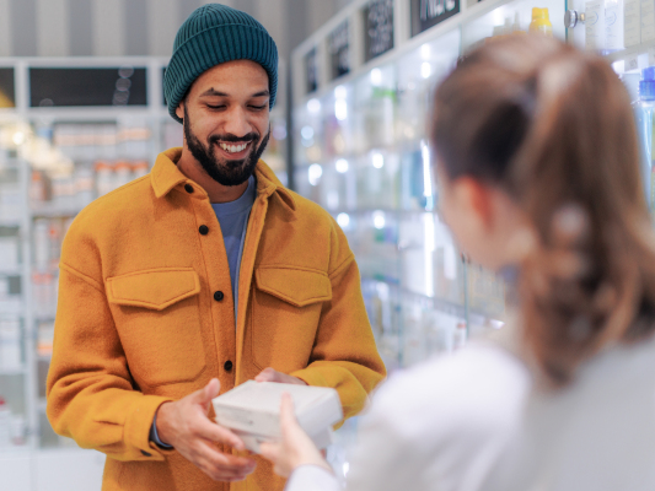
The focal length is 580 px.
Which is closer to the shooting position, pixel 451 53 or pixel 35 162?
pixel 451 53

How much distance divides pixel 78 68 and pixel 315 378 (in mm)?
3656

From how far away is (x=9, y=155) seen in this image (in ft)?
14.1

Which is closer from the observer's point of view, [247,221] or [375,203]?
[247,221]

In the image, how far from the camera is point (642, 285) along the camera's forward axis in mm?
633

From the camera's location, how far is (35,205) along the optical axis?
4203 millimetres

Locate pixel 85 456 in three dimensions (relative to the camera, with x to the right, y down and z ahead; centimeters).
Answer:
(-166, 144, 396)

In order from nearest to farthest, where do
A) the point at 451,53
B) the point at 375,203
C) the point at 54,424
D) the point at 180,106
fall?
the point at 54,424 → the point at 180,106 → the point at 451,53 → the point at 375,203

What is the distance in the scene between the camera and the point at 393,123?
328 centimetres

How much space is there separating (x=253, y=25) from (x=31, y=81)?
3.26 metres

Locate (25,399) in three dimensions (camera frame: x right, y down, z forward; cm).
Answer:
(-231, 118, 441)

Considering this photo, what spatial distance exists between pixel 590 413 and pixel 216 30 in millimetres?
1213

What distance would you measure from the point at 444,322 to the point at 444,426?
7.85ft

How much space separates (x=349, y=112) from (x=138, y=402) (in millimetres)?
3032

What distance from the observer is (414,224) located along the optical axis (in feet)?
10.7

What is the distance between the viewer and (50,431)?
429 cm

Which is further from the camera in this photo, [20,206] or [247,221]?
[20,206]

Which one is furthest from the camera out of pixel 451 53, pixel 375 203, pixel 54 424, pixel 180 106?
pixel 375 203

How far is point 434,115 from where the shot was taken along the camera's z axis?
68 cm

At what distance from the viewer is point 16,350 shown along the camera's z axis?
4172 millimetres

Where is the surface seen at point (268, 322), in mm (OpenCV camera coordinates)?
(-150, 195, 1476)

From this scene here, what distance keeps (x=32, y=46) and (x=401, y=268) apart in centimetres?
352

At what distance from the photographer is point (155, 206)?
145 cm
